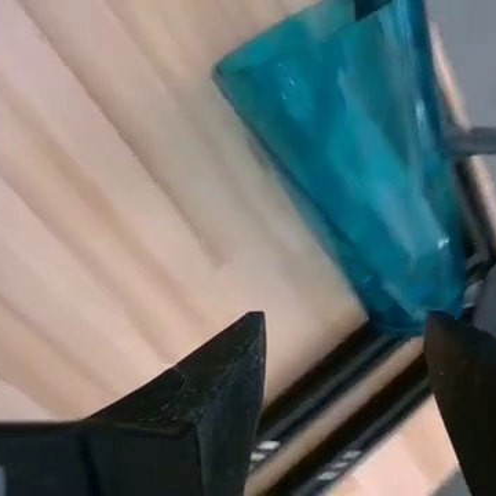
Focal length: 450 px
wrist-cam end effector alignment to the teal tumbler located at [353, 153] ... 1 cm to the right, 3 cm up
